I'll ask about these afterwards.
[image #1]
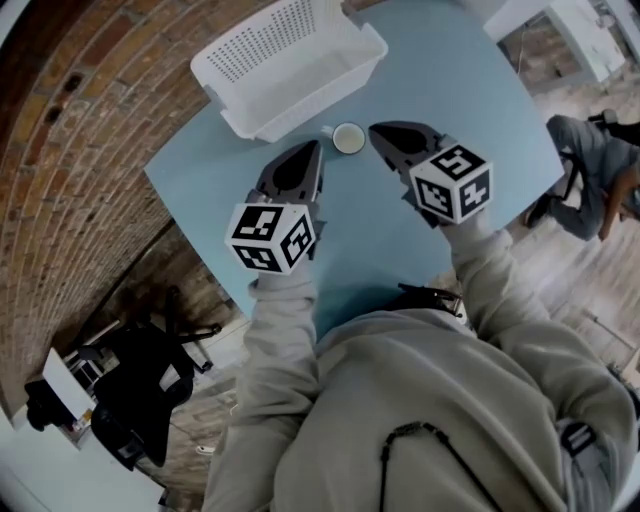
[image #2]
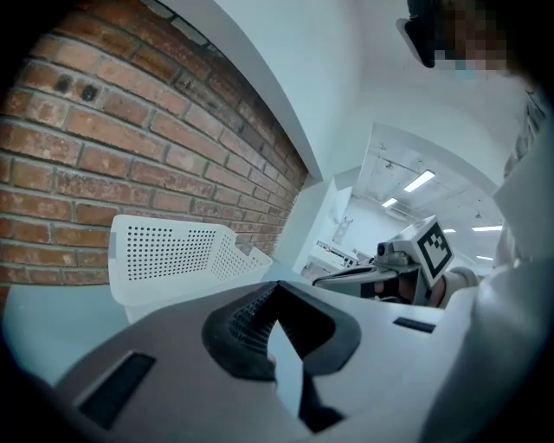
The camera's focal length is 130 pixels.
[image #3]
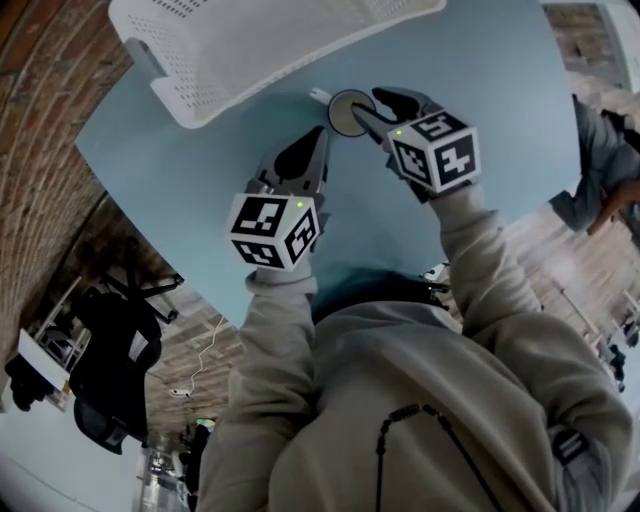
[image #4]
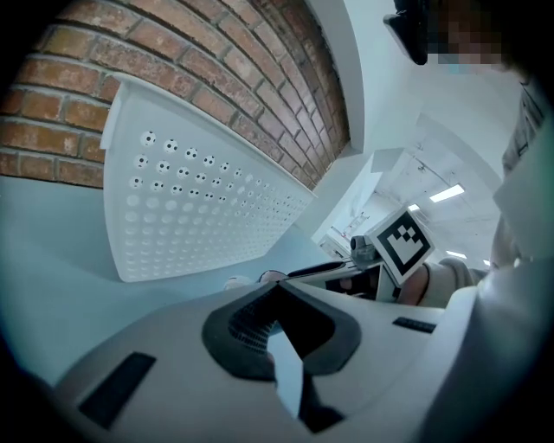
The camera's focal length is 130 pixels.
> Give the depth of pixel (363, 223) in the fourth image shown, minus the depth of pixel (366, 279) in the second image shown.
5.184 meters
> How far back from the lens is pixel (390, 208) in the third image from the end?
4.379 meters
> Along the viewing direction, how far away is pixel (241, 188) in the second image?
0.496 meters
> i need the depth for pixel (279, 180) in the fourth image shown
0.164 meters
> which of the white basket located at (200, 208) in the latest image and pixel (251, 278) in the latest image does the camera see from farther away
pixel (251, 278) in the latest image
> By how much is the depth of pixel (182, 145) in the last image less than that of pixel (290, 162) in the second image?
0.625 meters
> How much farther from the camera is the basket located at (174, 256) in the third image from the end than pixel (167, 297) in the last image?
0.210 meters
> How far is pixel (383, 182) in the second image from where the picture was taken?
3.259 meters
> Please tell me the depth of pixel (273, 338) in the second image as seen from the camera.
0.323 meters
